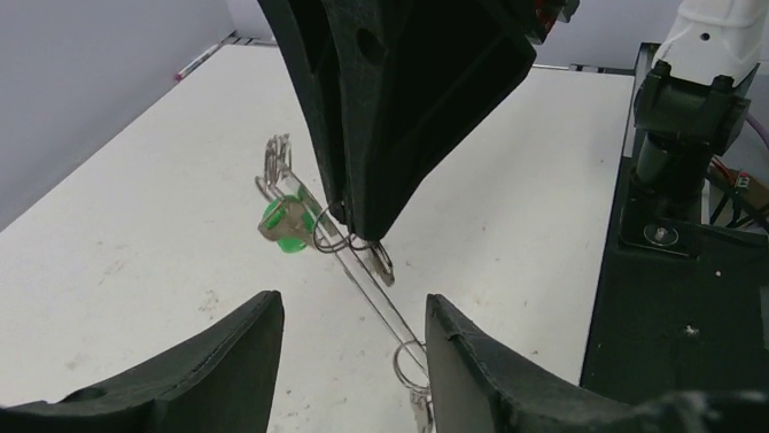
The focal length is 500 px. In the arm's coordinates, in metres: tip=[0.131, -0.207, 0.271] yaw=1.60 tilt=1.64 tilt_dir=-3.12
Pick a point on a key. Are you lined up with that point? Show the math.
Key: pixel (417, 400)
Going straight down, the gripper lands: below the image
Offset right in the image ~ 0.013 m
Offset up in the image ~ 0.097 m
Image right, in the arm's axes = (cos(yaw), sin(yaw)) = (cos(1.60), sin(1.60)) = (-0.029, 1.000)
Image up, in the arm's axes = (-sin(yaw), cos(yaw)) = (-1.000, -0.029)
Move = offset right * image right + offset up * image up = 0.013 * (-0.029, 1.000) + 0.097 * (-1.000, -0.029) = (-0.097, 0.010) m
New position = tip + move = (0.131, -0.207) + (-0.097, 0.010) = (0.034, -0.197) m
Distance to move = sqrt((-0.097)**2 + 0.010**2) = 0.098 m
Lined up (within 0.02 m)? 0.098 >= 0.02, so no
